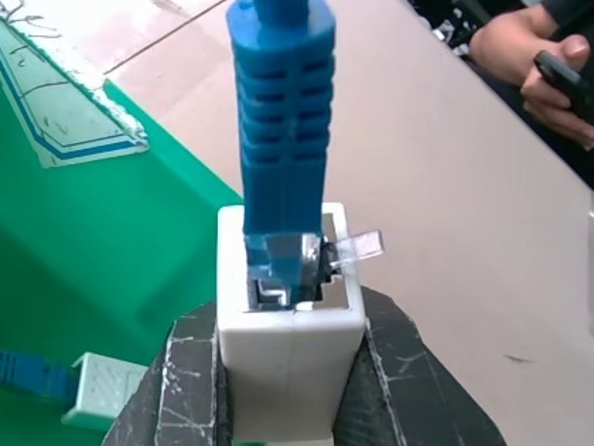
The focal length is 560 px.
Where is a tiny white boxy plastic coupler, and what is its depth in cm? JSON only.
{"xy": [286, 346], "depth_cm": 7.2}
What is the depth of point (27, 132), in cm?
19.8
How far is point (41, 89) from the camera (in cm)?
18.4
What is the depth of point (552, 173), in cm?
52.1
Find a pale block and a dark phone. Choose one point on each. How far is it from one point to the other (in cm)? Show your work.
Pale block: at (88, 390), depth: about 18.1 cm
Dark phone: at (556, 70), depth: about 65.9 cm
Gap in the image plane: about 52.7 cm
Depth gap = 65.9 - 18.1 = 47.8 cm
Distance = sqrt(gap in the image plane^2 + depth gap^2) = sqrt(52.7^2 + 47.8^2) = 71.1 cm
